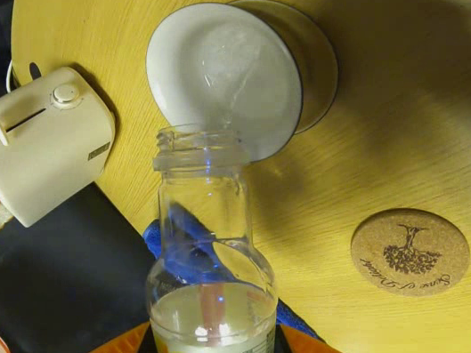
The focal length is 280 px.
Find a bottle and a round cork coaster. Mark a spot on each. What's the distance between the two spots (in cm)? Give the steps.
Bottle: at (212, 299), depth ≈ 9.8 cm
Round cork coaster: at (410, 245), depth ≈ 16.2 cm
Gap in the image plane ≈ 13.4 cm
Depth gap = 16.2 - 9.8 = 6.4 cm
Total distance = √(gap in the image plane² + depth gap²) = √(13.4² + 6.4²) = 14.8 cm
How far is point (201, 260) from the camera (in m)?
0.102
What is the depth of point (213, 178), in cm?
9.7
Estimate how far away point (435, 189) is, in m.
0.127
